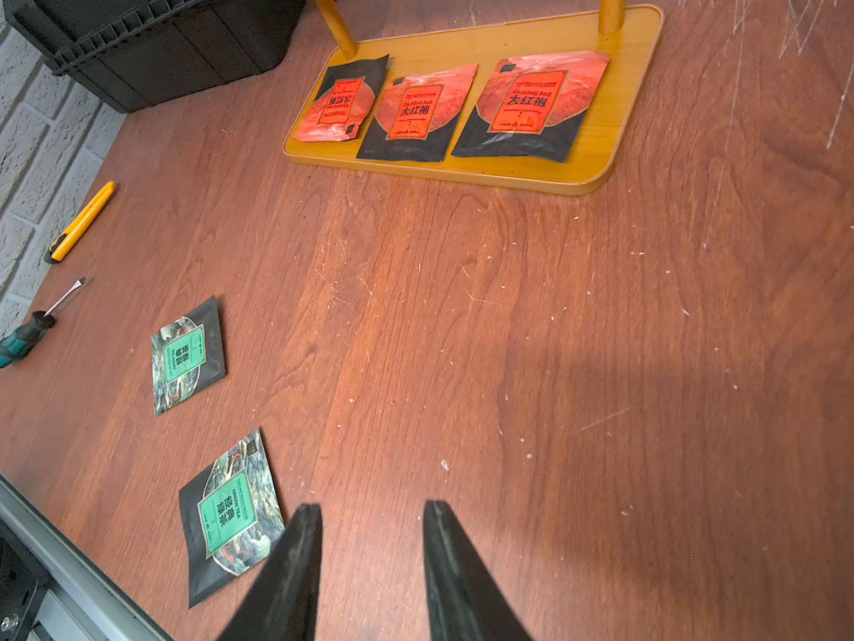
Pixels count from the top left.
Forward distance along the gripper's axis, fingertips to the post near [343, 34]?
14.7in.
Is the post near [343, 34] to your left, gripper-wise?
Yes.
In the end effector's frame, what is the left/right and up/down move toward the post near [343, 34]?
1.3in left / 6.3in up.
